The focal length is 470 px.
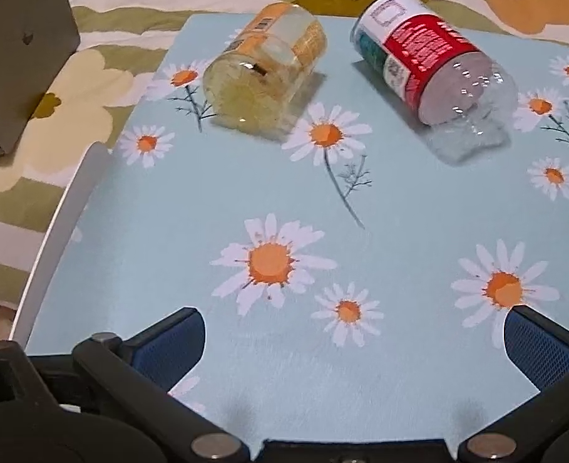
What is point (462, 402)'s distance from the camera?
20.7 centimetres

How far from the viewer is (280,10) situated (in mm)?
298

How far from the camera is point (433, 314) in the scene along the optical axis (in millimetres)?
235

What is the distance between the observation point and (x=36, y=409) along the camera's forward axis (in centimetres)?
6.8

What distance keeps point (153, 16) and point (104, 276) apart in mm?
659

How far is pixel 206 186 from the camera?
291 millimetres

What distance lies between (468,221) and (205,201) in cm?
16.0

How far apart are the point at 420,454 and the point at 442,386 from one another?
170 mm

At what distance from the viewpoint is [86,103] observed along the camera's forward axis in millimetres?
624

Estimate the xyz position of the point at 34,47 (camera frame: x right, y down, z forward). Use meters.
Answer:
(-0.388, -0.265, 0.592)

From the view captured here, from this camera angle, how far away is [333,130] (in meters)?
0.311

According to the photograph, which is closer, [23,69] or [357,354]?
[357,354]

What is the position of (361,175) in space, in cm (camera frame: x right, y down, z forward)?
(4.8, -3.5, 28.7)

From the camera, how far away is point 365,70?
1.122 ft

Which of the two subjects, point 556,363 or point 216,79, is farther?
point 216,79

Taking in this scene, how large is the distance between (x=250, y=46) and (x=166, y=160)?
9.3cm

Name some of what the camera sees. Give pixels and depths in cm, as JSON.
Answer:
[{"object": "table", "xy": [214, 210], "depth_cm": 28.1}, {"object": "open laptop", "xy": [4, 53], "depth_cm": 52.2}]

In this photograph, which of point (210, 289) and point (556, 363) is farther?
point (210, 289)
